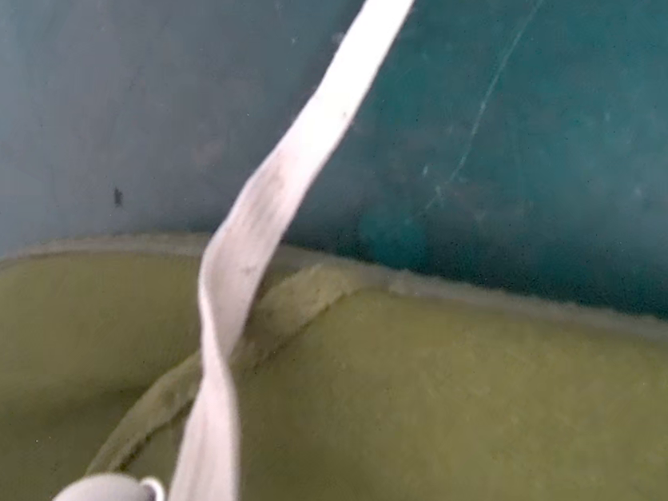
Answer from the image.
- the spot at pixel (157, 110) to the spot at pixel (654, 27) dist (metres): 0.098
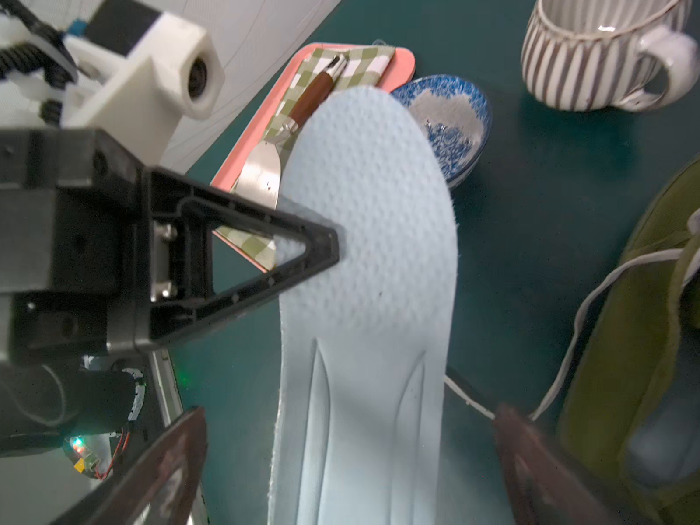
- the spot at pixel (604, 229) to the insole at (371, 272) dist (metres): 0.222
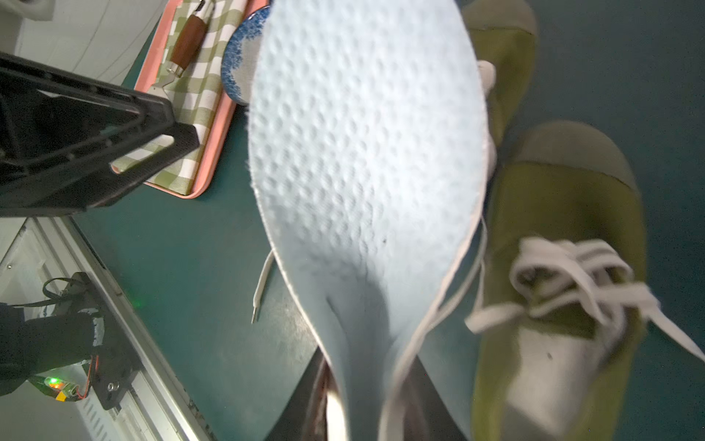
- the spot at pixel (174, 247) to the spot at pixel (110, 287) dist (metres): 0.129
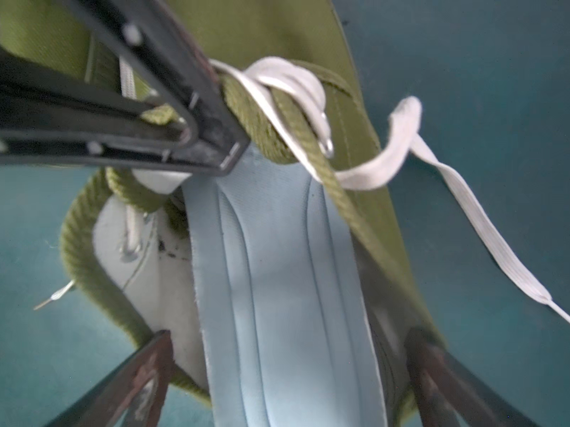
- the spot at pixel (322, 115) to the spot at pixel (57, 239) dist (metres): 0.201
